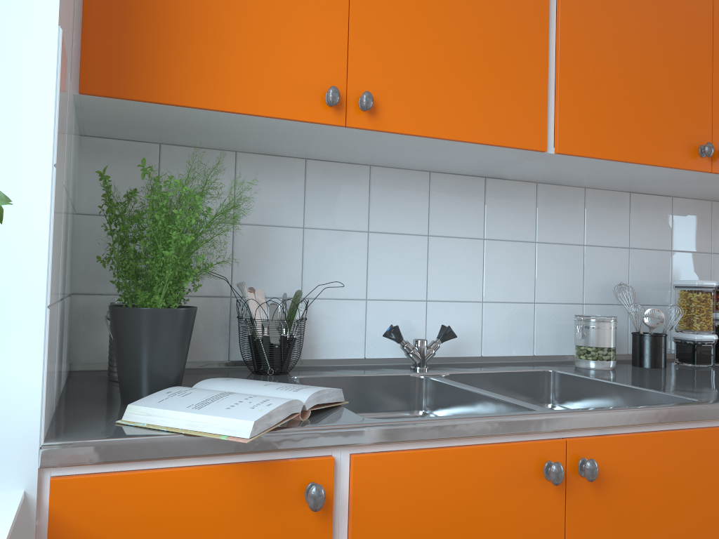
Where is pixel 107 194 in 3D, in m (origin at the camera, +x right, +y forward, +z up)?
(-0.41, 1.09, 0.12)

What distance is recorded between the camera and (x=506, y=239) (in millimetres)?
1873

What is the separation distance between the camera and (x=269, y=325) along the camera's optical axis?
1.54 m

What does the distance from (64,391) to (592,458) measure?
0.99 metres

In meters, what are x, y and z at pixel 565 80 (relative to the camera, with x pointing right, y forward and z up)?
(0.55, 1.52, 0.44)

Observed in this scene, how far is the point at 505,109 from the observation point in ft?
4.76

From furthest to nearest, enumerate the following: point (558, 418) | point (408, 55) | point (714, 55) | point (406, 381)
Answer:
1. point (714, 55)
2. point (406, 381)
3. point (408, 55)
4. point (558, 418)

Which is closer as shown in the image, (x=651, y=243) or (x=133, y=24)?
(x=133, y=24)

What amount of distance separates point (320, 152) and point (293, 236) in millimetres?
231

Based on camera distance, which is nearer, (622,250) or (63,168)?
(63,168)

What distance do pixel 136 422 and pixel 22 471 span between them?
0.17 metres

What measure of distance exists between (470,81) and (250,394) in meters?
0.86

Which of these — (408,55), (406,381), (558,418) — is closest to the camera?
(558,418)

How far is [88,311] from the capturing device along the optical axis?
1.45 metres

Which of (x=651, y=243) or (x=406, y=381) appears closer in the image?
(x=406, y=381)

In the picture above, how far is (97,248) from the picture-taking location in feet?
4.80

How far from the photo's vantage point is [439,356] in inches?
70.2

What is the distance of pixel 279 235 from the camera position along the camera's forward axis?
162 cm

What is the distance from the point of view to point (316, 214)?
1.66 metres

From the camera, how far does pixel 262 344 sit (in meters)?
1.49

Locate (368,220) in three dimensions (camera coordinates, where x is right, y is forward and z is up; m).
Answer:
(0.08, 1.72, 0.12)

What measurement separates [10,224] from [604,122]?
1355 millimetres

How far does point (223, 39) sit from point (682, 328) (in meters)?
1.58
